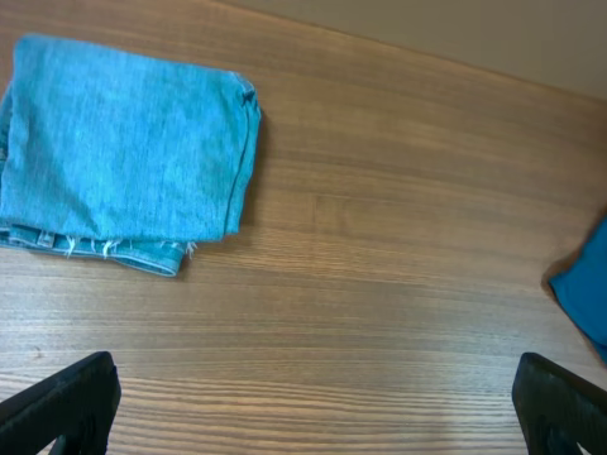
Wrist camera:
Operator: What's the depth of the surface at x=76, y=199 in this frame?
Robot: ~16 in
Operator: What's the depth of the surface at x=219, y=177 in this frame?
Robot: ~17 in
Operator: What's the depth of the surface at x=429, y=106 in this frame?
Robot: ~24 in
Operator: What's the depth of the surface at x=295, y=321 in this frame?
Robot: ~18 in
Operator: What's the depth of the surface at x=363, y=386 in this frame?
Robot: ~17 in
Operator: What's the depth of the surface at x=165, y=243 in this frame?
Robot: ~16 in
